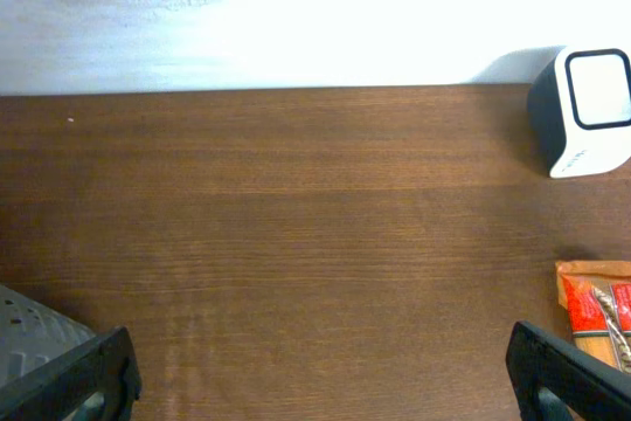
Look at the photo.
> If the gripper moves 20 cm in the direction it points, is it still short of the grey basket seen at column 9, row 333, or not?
no
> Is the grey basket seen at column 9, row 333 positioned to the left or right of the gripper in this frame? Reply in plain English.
The grey basket seen at column 9, row 333 lies to the gripper's left.
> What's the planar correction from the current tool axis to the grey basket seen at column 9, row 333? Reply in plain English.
The sideways and vertical offset from the gripper's axis to the grey basket seen at column 9, row 333 is 18.2 cm left and 8.7 cm down.
